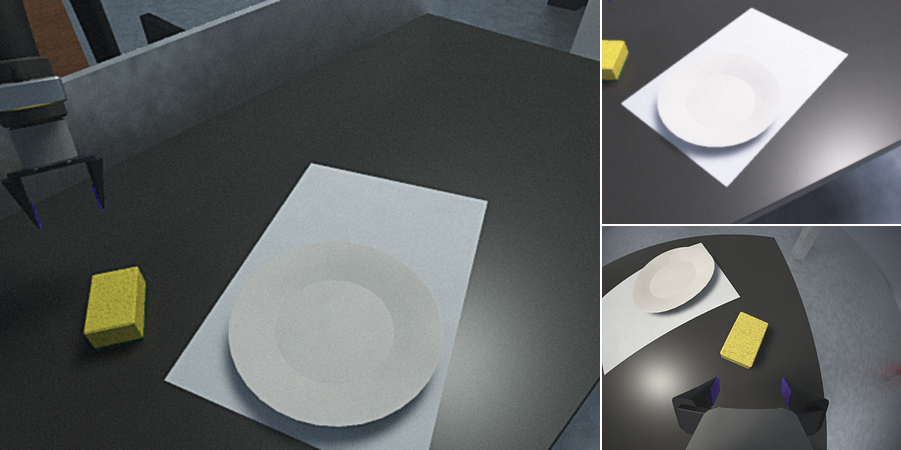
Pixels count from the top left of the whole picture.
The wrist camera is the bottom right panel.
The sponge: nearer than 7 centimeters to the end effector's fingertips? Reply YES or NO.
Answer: NO
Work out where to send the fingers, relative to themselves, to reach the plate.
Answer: left 21.0 centimeters; up 19.0 centimeters; forward 17.1 centimeters
